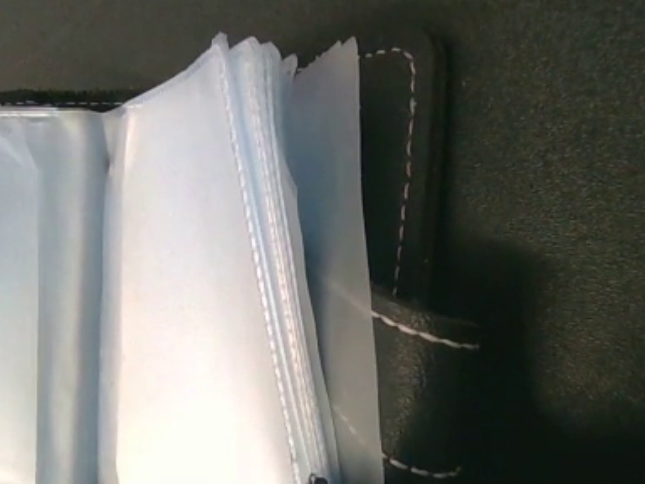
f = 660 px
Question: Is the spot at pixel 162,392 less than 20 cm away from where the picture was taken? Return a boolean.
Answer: true

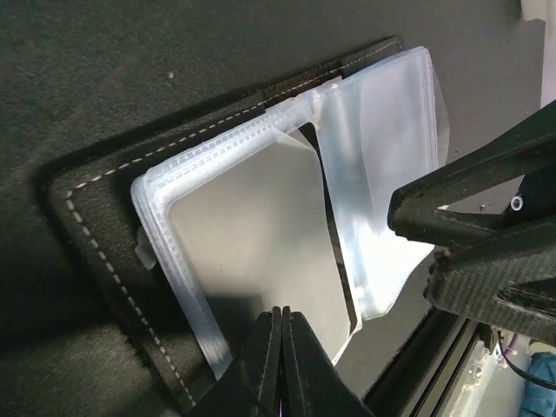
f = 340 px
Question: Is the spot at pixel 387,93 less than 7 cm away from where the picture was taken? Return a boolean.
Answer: false

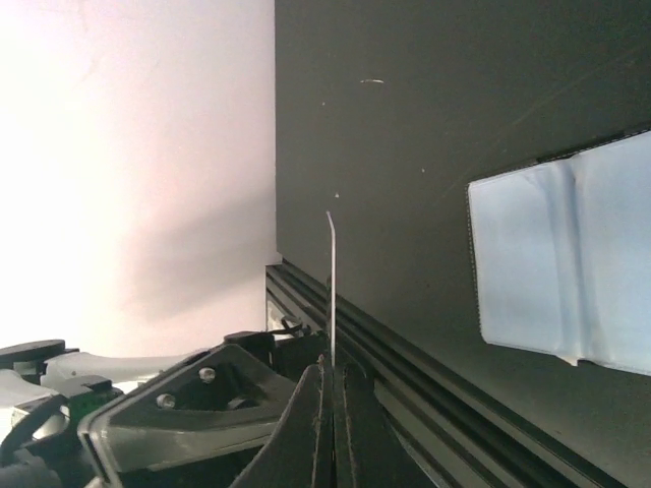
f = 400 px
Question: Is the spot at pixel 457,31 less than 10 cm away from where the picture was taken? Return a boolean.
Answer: false

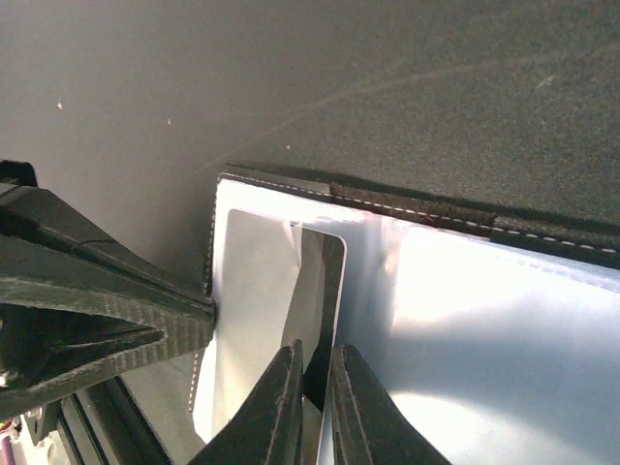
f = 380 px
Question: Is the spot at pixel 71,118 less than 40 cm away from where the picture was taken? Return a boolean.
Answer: true

